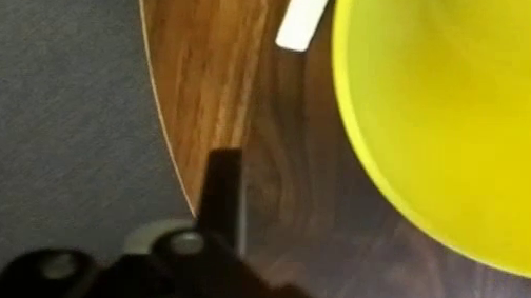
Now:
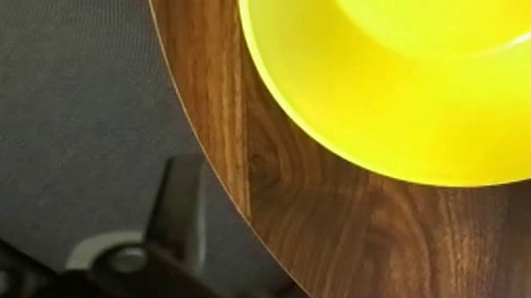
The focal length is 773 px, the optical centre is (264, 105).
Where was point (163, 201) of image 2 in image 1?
on the gripper
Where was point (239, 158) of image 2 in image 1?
hidden
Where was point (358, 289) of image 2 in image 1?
out of view
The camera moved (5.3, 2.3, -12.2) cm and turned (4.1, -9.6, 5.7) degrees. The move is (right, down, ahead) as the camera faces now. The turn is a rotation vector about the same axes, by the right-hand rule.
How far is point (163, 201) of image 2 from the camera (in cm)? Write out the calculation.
Same point in image 1: it moves with the camera, so can't triangulate
Depth ≈ 13.6 cm
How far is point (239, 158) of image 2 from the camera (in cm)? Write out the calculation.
Same point in image 1: hidden, so can't triangulate
Depth ≈ 41.3 cm
